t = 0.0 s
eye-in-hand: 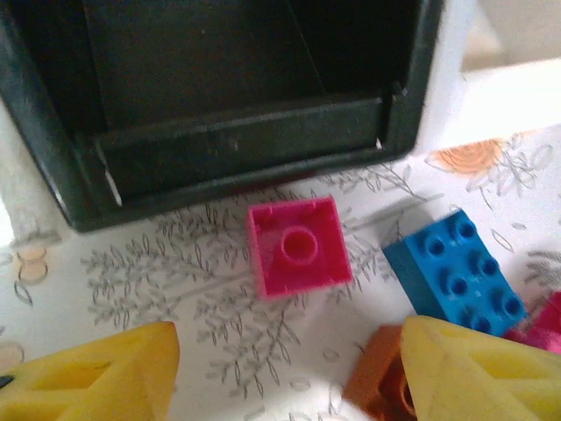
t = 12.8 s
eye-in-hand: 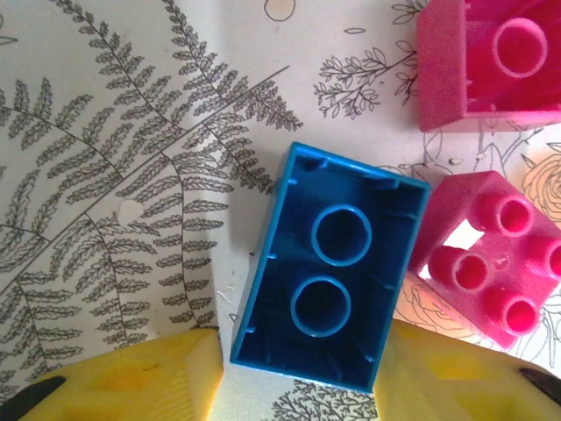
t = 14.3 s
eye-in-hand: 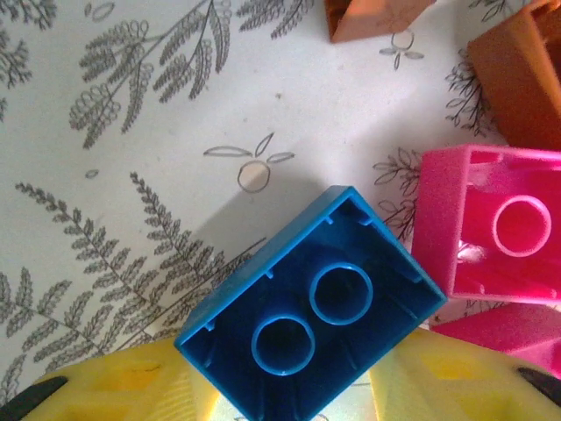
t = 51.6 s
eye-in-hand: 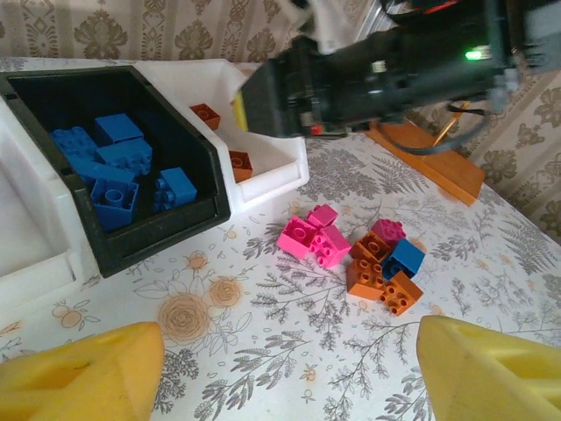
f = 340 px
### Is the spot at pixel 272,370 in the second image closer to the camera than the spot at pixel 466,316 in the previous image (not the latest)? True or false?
true

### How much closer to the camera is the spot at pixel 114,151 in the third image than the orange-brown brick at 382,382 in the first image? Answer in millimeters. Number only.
31

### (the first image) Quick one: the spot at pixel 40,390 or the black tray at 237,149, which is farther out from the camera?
black tray at 237,149

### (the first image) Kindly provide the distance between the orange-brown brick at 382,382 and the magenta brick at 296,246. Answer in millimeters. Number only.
55

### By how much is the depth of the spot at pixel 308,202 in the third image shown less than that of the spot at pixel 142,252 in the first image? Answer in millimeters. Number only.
39

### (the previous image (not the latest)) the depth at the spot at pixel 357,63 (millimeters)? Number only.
87

